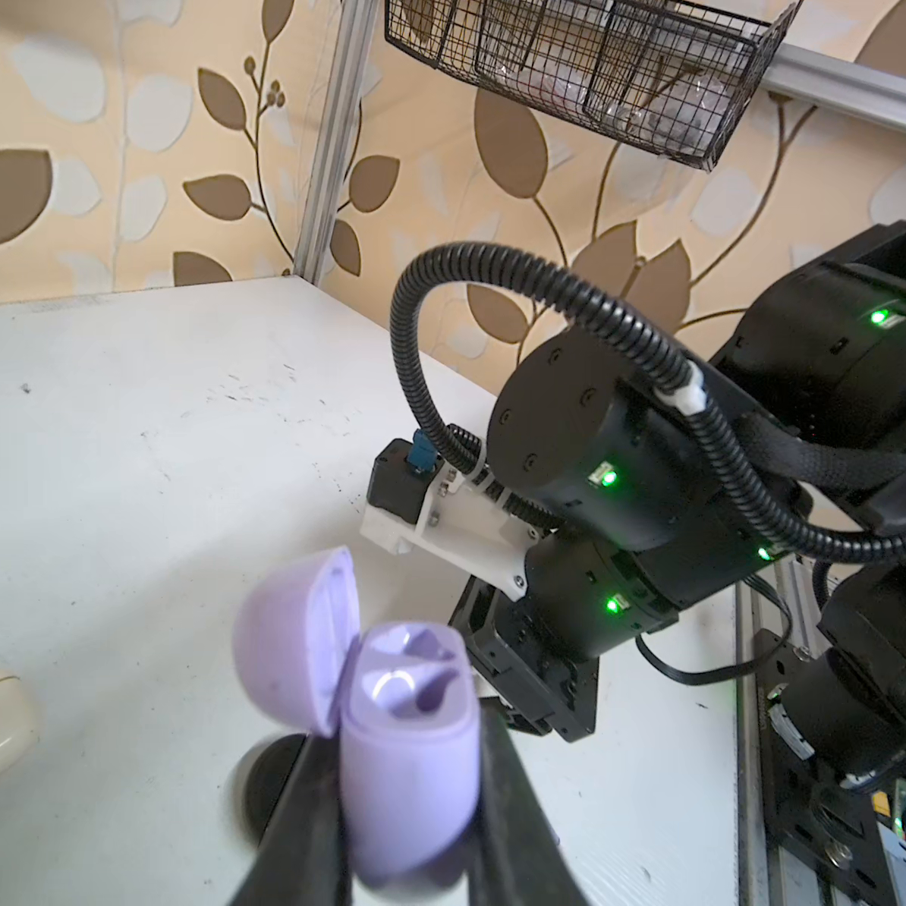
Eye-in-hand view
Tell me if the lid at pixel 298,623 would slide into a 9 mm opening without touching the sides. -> no
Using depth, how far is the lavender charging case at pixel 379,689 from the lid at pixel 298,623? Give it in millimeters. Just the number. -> 15
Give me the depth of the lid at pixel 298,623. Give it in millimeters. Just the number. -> 76
